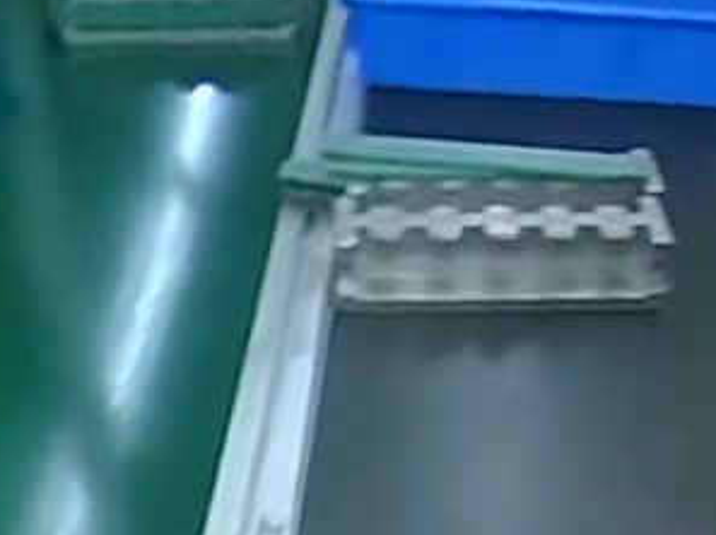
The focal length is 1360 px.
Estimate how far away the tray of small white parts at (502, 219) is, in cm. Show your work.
Endpoints: (281, 177), (662, 177)
True size ≈ 22.4 cm
Size in the image = 662 - 281 = 381 px
Distance = focal length · true size / size in the image = 1360 · 22.4 / 381 = 80.0 cm
